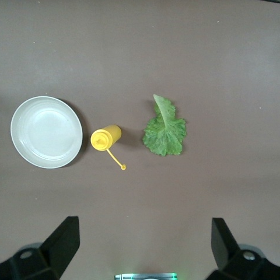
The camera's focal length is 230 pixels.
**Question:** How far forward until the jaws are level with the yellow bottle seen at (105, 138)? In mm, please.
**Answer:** I'd say 326 millimetres.

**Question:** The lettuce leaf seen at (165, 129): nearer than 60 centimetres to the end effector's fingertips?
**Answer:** yes

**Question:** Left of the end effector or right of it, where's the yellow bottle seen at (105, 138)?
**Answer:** Left for the yellow bottle seen at (105, 138).

